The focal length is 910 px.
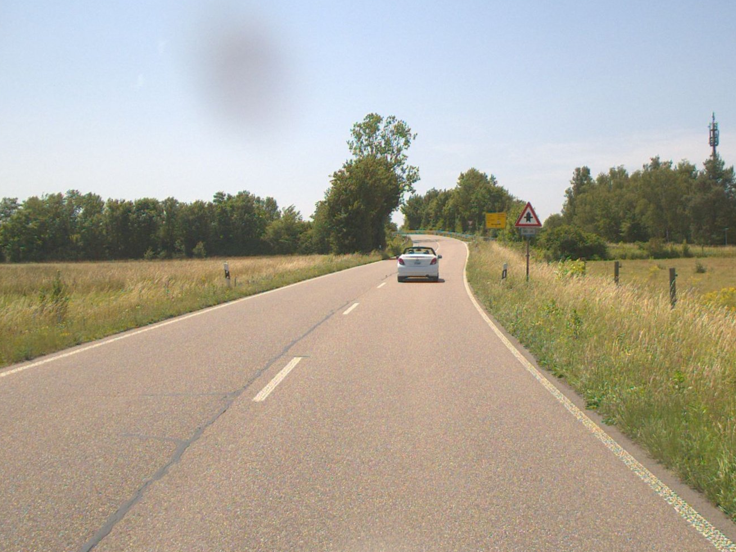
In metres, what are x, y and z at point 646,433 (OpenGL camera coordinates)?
(2.31, -1.24, -7.46)

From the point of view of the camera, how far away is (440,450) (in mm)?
7108

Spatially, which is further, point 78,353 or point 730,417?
point 78,353

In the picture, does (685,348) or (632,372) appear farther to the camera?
(685,348)

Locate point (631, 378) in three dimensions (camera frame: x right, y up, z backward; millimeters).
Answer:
(2602, -967, -8903)

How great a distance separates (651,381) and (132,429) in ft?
15.2

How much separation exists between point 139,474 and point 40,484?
63 centimetres

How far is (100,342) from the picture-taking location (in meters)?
14.8

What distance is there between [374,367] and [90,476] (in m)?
6.07

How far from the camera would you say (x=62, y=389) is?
10043 mm

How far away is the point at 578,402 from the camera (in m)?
9.39

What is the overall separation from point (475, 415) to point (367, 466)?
2.16 metres

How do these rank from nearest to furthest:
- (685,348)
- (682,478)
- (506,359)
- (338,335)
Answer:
(682,478), (685,348), (506,359), (338,335)

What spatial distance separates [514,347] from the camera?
1447cm

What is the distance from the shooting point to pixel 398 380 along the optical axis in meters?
10.7

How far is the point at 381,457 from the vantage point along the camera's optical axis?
22.4ft

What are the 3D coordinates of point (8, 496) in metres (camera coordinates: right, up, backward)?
(-2.20, -1.29, -5.71)

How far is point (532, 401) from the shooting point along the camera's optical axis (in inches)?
369

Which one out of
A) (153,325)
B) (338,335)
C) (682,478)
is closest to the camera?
(682,478)

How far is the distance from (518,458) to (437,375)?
4.54 metres

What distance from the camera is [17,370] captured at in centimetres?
1146

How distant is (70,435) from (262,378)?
342 centimetres
